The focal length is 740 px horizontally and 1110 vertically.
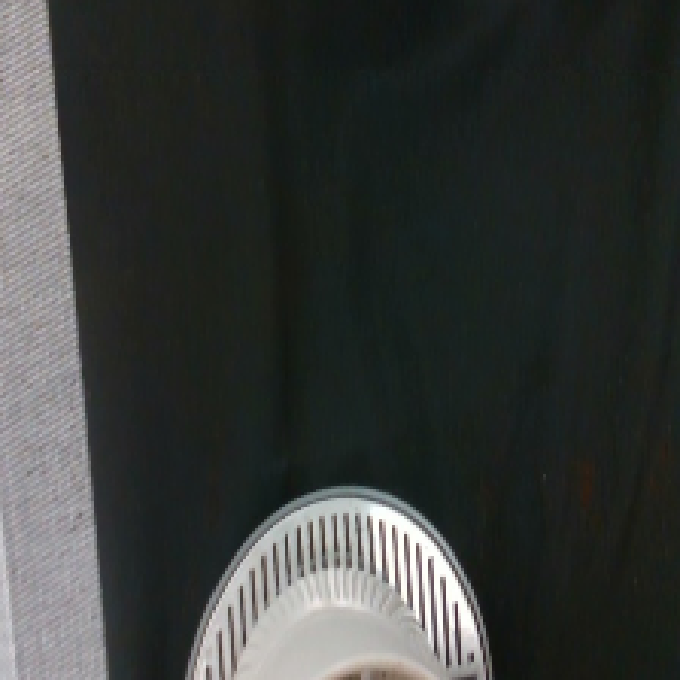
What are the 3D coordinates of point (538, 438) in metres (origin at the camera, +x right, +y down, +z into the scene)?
(0.099, 0.034, 0.394)

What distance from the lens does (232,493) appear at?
368 mm

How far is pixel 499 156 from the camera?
0.389 meters

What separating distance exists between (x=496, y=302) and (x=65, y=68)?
0.225m

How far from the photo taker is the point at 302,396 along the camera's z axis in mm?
373

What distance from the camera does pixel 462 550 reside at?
0.388 meters

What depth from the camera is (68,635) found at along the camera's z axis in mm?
358

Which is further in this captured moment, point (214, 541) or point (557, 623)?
point (557, 623)

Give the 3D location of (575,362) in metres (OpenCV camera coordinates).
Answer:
(0.119, 0.008, 0.397)

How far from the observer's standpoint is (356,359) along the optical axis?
0.378 metres

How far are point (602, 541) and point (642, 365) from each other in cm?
6.6

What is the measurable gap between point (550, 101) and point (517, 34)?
0.095 feet

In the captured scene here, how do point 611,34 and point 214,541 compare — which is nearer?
point 214,541

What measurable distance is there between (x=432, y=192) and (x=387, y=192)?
24 millimetres

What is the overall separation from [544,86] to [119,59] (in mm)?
214

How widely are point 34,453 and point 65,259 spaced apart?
0.063 metres

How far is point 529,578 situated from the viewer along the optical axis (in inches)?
15.51

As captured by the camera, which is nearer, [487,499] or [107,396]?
[107,396]

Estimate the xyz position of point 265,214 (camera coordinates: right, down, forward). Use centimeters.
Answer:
(-4.2, -4.2, 37.0)

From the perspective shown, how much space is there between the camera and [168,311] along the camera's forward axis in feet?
1.191

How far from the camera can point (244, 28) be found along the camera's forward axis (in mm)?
367
